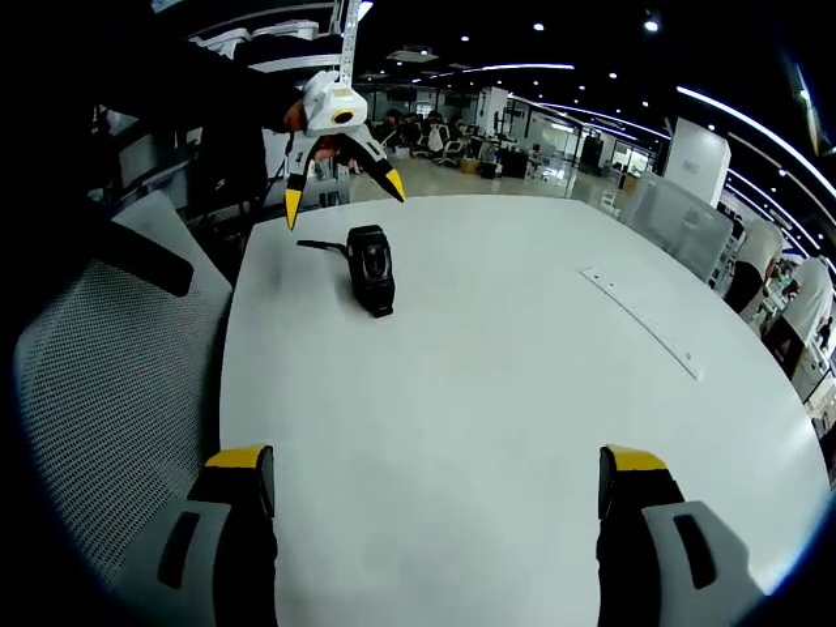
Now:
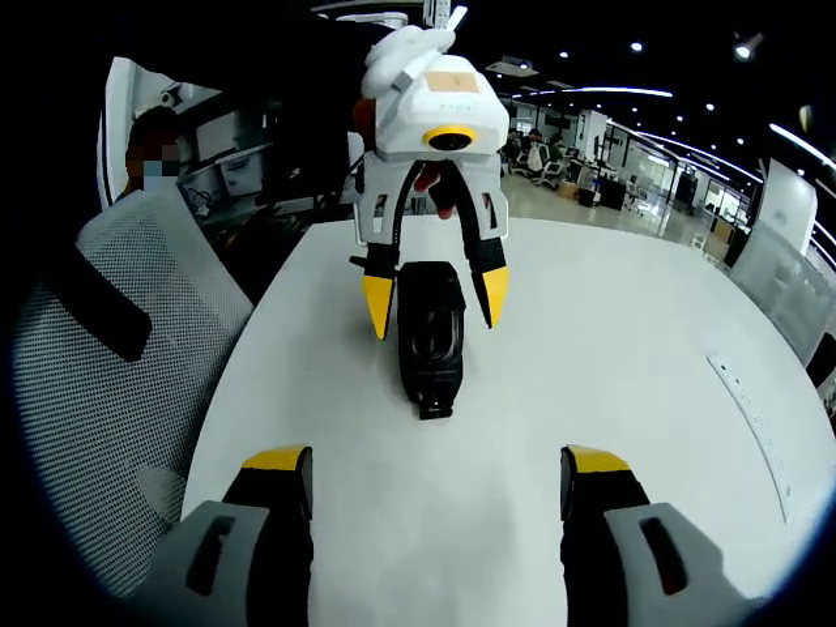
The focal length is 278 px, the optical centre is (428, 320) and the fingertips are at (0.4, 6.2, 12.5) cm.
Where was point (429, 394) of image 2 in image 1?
[376, 301]
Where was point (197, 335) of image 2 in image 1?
[195, 310]
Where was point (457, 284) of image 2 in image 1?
[383, 234]
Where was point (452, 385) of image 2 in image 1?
[390, 294]
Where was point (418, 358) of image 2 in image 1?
[366, 278]
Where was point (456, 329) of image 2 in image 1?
[387, 259]
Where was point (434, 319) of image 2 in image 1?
[375, 251]
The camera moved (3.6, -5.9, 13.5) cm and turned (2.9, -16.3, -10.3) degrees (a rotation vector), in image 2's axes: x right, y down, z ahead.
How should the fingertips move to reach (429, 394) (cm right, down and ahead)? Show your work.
Match in image 1: (376, 301)
Lens distortion: small
With the camera's turn undone = (376, 301) rotated by (-2.9, 16.3, 10.3) degrees = (458, 313)
Disparity in y = 313 - 394 = -81 px
Pixels from centre = 313 - 320 = -7 px
Depth = (focal length * move down - pixels from centre * move ahead) / disparity = (278 * (-5.9) - (-7) * 13.5) / (-81) = (-1640.2 - (-94.5)) / (-81) = -1545.7 / (-81) = 19.1 cm
Right of the camera = (x - centre x) * depth / focal length = (429 - 428) * 19.1 / 278 = 0.1 cm
Down from the camera = (y - centre y) * depth / focal length = (394 - 320) * 19.1 / 278 = 5.1 cm
Offset = (right, down, depth) - fingertips = (0.1, 5.1, 19.1) - (0.4, 6.2, 12.5) = (-0.3, -1.1, 6.6) cm
Between the fingers? no
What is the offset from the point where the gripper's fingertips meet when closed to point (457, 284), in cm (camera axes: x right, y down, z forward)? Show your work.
Match in image 1: (383, 234)
Lens distortion: too large to triangulate
Depth: about 18.7 cm
Right of the camera = (x - centre x) * depth / focal length = (457 - 428) * 18.7 / 278 = 2.0 cm
Down from the camera = (y - centre y) * depth / focal length = (284 - 320) * 18.7 / 278 = -2.4 cm
Offset = (right, down, depth) - fingertips = (2.0, -2.4, 18.7) - (0.4, 6.2, 12.5) = (1.6, -8.6, 6.2) cm
Between the fingers? no
